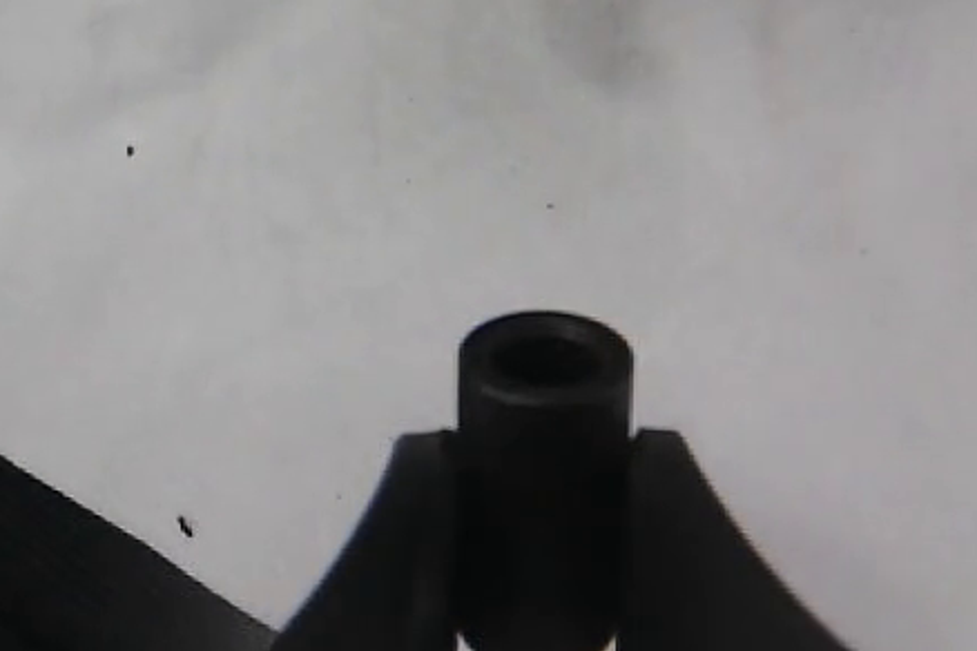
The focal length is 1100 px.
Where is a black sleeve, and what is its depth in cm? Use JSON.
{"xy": [540, 502], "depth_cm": 10.2}
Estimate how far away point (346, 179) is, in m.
0.380
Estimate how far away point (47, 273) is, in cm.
40.9
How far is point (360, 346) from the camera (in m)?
0.370
